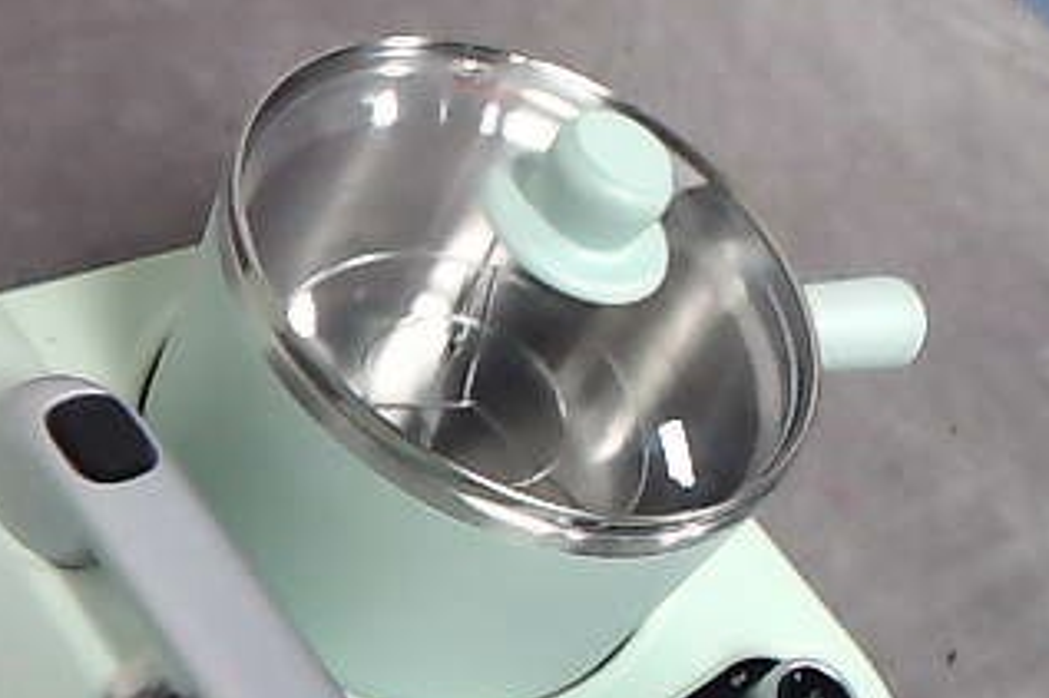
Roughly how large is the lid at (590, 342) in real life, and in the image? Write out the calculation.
Real size ≈ 15.2 cm
Opposite edges: (250, 128), (785, 465)
Size in the image = √((785 - 250)² + (465 - 128)²) = 632 px
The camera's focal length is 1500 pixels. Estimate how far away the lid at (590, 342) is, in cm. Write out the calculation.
Depth = focal length × real size / size in the image = 1500 × 15.2 / 632 = 36.1 cm
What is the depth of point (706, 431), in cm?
39.6
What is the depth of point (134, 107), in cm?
54.0
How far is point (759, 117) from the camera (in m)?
0.752
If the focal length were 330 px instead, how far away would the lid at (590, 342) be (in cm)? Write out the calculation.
Depth = focal length × real size / size in the image = 330 × 15.2 / 632 = 7.9 cm
